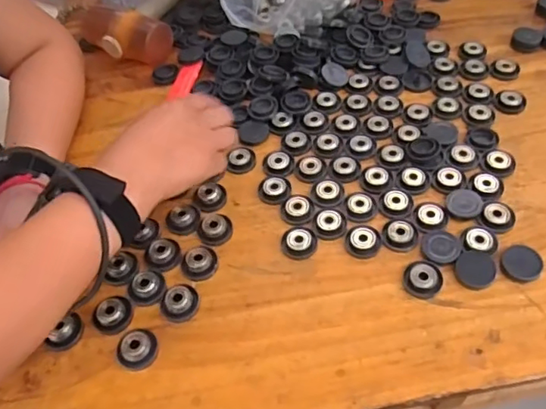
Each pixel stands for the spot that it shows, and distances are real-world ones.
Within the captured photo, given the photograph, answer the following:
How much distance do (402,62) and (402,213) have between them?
215mm

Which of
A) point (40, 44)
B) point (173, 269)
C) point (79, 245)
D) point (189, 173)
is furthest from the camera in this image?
point (40, 44)

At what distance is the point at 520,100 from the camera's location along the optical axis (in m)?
0.571

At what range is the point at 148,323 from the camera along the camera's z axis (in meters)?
0.473

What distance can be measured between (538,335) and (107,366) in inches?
13.45

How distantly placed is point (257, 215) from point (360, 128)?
0.149 meters

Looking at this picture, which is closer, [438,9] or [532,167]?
[532,167]

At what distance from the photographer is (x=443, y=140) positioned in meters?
0.551

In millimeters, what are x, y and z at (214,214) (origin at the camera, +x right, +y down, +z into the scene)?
(-54, 9, 520)

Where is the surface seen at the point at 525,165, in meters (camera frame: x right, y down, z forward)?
(0.247, -0.038, 0.531)

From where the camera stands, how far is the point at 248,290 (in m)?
0.483

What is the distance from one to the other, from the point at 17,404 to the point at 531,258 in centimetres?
43.0

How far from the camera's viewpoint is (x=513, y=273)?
462 mm

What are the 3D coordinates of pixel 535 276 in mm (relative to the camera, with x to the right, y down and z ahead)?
(219, 60, 458)

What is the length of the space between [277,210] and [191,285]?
0.350 ft

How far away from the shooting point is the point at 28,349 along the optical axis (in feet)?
1.200

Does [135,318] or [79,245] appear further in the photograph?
[135,318]

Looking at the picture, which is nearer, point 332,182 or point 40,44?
point 332,182

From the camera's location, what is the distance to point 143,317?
18.74 inches

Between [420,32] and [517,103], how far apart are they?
156 mm

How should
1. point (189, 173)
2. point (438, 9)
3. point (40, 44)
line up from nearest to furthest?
point (189, 173), point (40, 44), point (438, 9)

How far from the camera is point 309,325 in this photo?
0.458 m

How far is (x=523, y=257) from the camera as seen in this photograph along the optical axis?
0.465 meters
